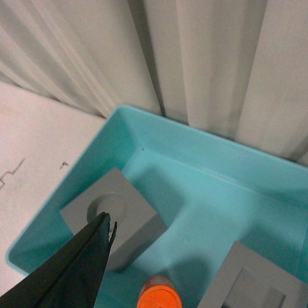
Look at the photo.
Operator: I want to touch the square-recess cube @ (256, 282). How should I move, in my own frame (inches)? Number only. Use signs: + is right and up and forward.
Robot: [+2.7, -7.1, +3.6]
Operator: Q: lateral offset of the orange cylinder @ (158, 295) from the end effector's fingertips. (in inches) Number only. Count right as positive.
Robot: -1.3
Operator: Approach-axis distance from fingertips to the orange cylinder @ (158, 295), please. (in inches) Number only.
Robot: 3.2
